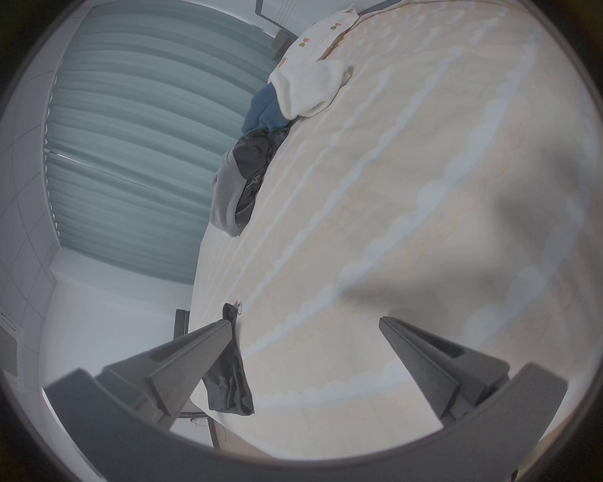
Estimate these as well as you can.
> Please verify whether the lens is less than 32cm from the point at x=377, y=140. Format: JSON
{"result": true}
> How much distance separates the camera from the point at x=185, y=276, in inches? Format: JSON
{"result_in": 87.2}
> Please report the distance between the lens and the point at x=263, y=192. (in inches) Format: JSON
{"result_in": 13.8}
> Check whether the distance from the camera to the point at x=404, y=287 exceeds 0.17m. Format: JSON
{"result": false}
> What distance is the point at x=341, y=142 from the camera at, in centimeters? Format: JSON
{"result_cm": 17.5}
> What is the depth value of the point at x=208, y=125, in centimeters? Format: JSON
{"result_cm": 107.7}
